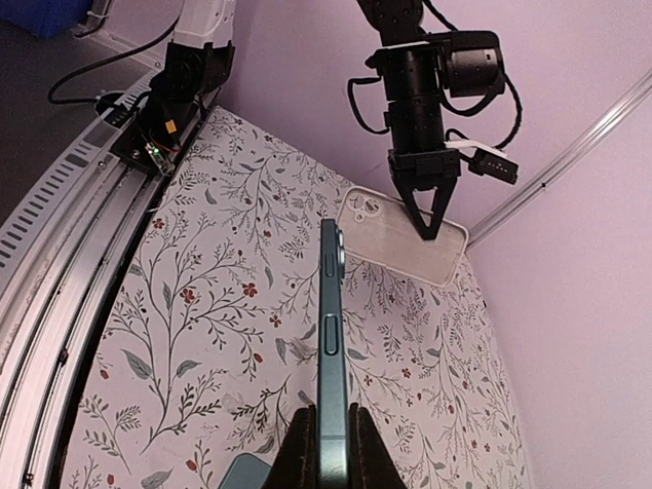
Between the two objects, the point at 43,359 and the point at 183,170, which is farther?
the point at 183,170

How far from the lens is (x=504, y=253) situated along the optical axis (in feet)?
2.63

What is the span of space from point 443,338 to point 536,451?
0.32 metres

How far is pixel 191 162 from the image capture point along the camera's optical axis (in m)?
0.45

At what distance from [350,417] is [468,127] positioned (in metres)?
0.73

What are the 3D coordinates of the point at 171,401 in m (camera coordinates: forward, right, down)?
(0.262, -0.133, 0.135)

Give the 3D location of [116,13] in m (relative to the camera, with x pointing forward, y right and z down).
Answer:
(0.475, -0.394, -0.431)

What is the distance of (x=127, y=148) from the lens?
38.0 centimetres

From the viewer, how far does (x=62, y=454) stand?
17.8 centimetres

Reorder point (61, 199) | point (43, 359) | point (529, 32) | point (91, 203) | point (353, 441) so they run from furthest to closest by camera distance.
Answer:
point (529, 32)
point (91, 203)
point (61, 199)
point (43, 359)
point (353, 441)

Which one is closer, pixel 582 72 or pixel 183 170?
pixel 183 170

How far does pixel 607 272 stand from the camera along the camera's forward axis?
54.8cm

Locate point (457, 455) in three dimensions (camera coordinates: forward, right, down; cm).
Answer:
(41.8, 18.9, 30.5)

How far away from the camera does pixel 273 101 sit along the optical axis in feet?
2.13

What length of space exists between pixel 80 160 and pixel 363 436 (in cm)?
41.8

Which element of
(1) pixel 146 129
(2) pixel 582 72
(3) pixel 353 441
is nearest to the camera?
(3) pixel 353 441

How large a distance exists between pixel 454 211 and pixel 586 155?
0.38 m

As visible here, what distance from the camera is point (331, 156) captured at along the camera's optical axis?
2.443 feet

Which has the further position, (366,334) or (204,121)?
(204,121)

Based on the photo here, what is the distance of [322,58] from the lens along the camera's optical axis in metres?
0.59

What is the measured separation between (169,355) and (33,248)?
16.8cm

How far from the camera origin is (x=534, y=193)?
77.4 cm

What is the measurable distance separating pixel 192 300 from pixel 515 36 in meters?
0.71
